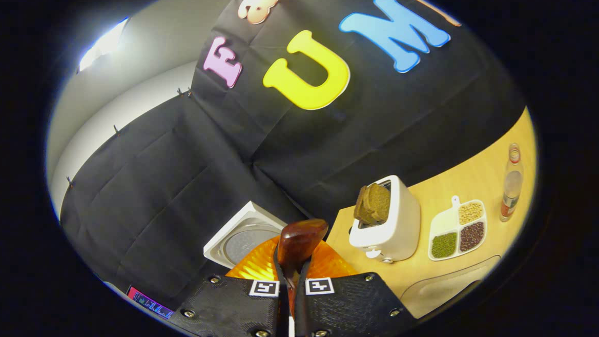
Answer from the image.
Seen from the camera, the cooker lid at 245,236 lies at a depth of 34.1cm.
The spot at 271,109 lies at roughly 66.8cm from the camera.
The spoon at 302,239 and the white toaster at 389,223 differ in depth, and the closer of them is the spoon.
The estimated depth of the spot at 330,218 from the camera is 89.4cm.
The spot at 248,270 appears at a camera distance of 8.1cm.
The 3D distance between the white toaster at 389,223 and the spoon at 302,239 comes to 29.8cm.
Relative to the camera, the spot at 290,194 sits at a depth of 92.2cm.
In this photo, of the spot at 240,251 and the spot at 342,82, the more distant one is the spot at 342,82.
